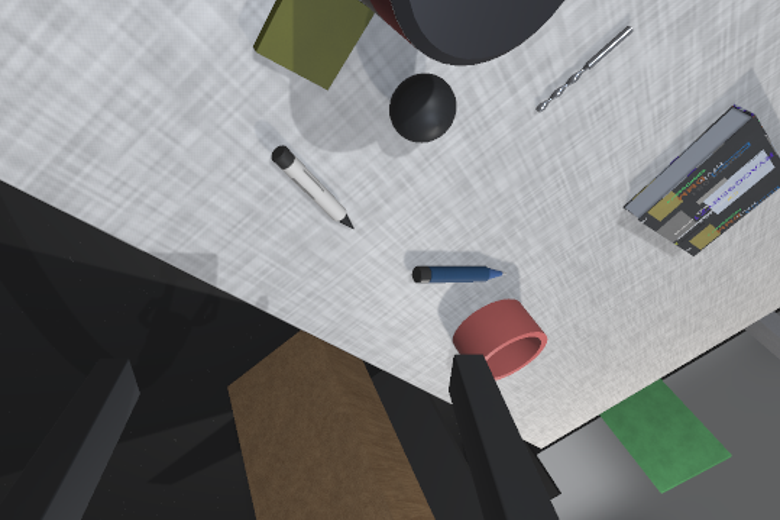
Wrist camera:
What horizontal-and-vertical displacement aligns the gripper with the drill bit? right: 18.4 cm / up: 2.0 cm
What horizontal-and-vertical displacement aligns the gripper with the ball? right: 5.8 cm / up: 0.9 cm
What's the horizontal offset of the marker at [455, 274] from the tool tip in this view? right: 11.9 cm
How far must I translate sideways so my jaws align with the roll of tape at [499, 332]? right: 18.3 cm
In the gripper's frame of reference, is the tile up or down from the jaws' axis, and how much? up: 4.6 cm
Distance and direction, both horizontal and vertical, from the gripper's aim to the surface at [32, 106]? left: 13.7 cm / up: 1.9 cm
